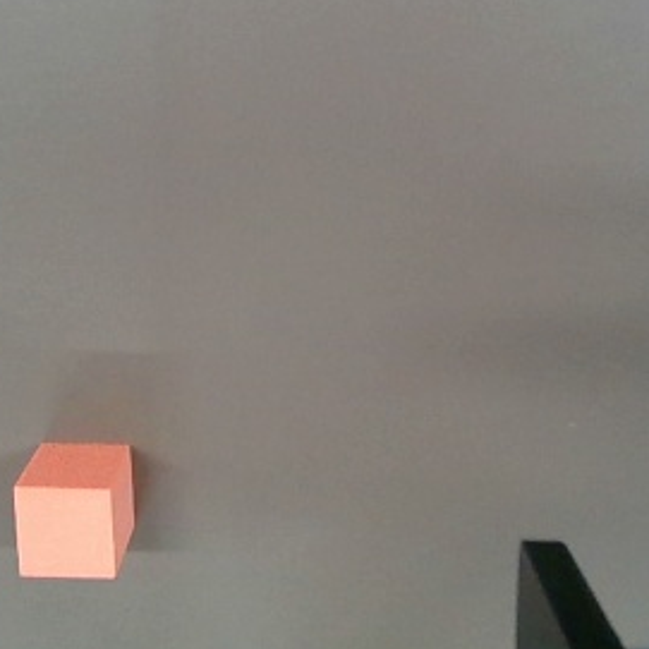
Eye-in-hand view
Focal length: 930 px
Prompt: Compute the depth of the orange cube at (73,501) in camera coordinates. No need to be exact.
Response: 56 centimetres

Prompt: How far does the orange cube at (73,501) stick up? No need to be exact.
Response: 6 centimetres

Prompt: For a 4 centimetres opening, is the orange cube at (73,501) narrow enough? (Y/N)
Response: N

